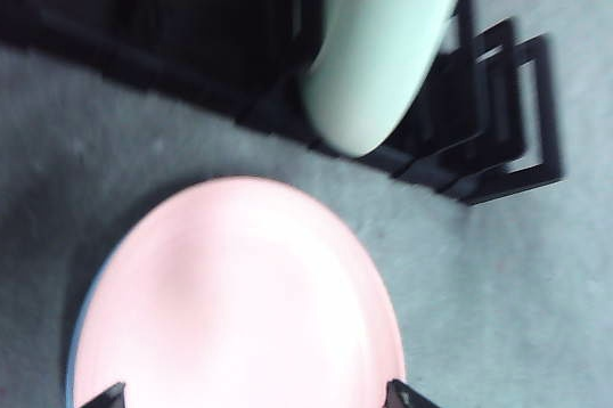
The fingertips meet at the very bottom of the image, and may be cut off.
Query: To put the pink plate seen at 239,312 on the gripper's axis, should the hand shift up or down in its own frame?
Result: Down.
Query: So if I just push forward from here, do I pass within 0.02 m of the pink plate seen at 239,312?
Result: No.
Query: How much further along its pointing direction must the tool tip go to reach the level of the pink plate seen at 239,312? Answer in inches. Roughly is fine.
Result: 6 in.
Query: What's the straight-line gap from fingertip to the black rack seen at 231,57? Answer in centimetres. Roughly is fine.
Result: 24 cm.
